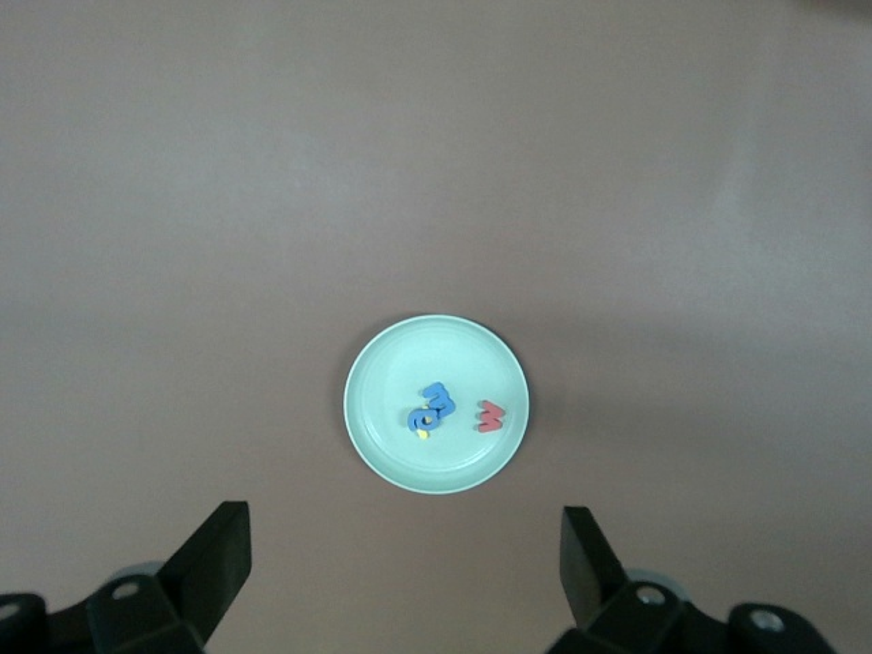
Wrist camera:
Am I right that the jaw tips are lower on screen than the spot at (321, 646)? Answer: No
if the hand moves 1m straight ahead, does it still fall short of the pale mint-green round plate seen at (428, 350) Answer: No
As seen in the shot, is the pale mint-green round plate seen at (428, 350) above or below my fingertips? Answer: Above
